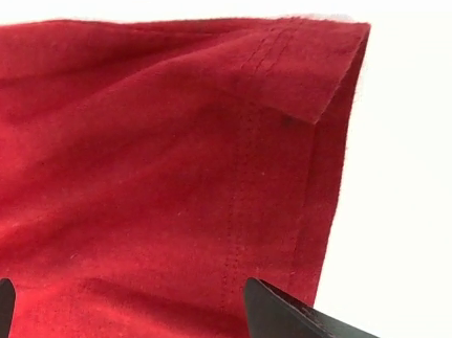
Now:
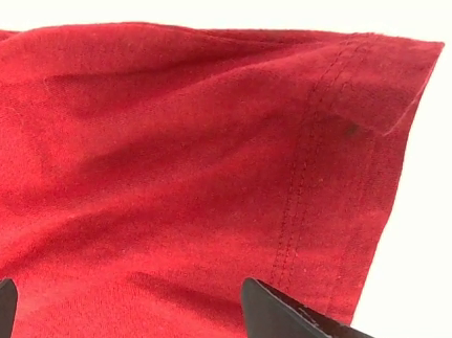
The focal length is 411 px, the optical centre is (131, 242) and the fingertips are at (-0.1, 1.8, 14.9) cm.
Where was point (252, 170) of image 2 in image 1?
[192, 167]
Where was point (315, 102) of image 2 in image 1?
[240, 93]
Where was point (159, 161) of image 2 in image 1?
[98, 163]
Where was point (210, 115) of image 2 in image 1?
[143, 113]
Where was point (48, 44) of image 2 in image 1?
out of view
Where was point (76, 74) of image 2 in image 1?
[4, 78]
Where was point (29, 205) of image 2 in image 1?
out of view
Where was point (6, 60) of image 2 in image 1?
out of view
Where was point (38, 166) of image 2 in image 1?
out of view
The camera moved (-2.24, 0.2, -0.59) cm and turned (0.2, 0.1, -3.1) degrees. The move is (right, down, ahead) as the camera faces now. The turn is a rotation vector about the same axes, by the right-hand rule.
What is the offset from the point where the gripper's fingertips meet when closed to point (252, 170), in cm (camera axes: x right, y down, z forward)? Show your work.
In image 1: (192, 167)
Lens distortion: small
Without the rotation = (192, 167) rotated by (-0.2, -0.1, 3.1) degrees = (195, 172)
Shift in x = 195 - 252 = -57 px
Pixels from centre = 195 - 131 = 64 px
Depth = (focal length · move right - pixels from centre · move ahead) / shift = (411 · (-2.24) - 64 · (-0.59)) / (-57) = (-920.64 - (-37.76)) / (-57) = -882.88 / (-57) = 15.5 cm
Right of the camera = (x - centre x) · depth / focal length = (252 - 131) · 15.5 / 411 = 4.6 cm
Down from the camera = (y - centre y) · depth / focal length = (170 - 242) · 15.5 / 411 = -2.7 cm
Offset = (right, down, depth) - fingertips = (4.6, -2.7, 15.5) - (-0.1, 1.8, 14.9) = (4.7, -4.5, 0.6) cm
If I closed now, would that point be between the fingertips? no
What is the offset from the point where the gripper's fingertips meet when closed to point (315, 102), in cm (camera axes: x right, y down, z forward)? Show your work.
In image 1: (240, 93)
Lens distortion: small
Without the rotation = (240, 93) rotated by (-0.2, -0.1, 3.1) degrees = (247, 101)
Shift in x = 247 - 315 = -68 px
Pixels from centre = 247 - 131 = 116 px
Depth = (focal length · move right - pixels from centre · move ahead) / shift = (411 · (-2.24) - 116 · (-0.59)) / (-68) = (-920.64 - (-68.44)) / (-68) = -852.2 / (-68) = 12.5 cm
Right of the camera = (x - centre x) · depth / focal length = (315 - 131) · 12.5 / 411 = 5.6 cm
Down from the camera = (y - centre y) · depth / focal length = (102 - 242) · 12.5 / 411 = -4.3 cm
Offset = (right, down, depth) - fingertips = (5.6, -4.3, 12.5) - (-0.1, 1.8, 14.9) = (5.7, -6.1, -2.4) cm
If I closed now, would that point be between the fingertips? no
